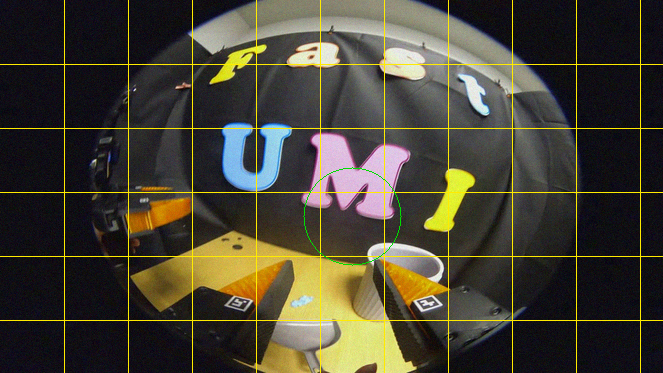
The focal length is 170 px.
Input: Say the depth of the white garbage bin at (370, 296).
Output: 0.323 meters
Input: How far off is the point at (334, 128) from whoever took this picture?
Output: 0.539 meters
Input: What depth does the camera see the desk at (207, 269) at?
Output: 0.411 meters
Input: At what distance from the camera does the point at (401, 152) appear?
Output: 0.532 meters
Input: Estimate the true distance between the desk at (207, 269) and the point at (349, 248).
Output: 0.596 meters
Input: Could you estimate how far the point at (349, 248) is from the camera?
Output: 0.672 meters
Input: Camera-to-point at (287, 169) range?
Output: 0.605 meters
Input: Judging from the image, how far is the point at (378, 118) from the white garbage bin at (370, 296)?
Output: 0.616 meters
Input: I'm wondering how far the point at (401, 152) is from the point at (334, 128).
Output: 0.254 meters
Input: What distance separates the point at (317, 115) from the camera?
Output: 0.536 meters
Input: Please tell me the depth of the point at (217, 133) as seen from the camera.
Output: 0.554 meters
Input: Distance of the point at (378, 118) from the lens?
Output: 0.513 meters
